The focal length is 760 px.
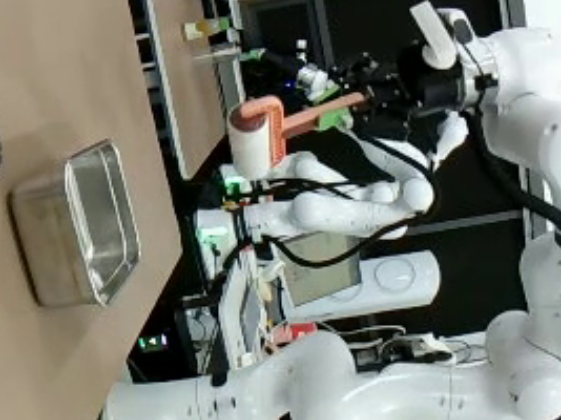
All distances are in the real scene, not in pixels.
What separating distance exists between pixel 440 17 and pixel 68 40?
429 millimetres

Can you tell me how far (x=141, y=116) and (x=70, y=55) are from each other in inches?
12.80

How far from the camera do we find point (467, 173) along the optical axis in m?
5.081

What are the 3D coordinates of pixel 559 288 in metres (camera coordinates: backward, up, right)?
(-0.995, -0.101, 0.383)

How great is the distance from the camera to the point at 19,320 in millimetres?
567

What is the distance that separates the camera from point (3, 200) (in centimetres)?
58.2

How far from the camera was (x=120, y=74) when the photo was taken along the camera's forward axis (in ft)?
3.493

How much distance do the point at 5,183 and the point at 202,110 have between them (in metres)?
2.054

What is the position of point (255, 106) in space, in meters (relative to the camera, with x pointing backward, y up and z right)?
(-0.849, 0.117, -0.028)

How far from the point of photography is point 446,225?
5.170 m

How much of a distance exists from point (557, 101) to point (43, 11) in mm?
607

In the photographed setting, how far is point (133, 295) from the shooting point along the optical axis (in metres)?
0.905

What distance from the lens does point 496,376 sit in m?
1.047

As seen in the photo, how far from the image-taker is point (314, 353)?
1.105m

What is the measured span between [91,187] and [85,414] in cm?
21.5

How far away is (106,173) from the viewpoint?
2.378 feet

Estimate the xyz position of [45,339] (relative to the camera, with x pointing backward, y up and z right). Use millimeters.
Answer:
(-610, -103, -197)
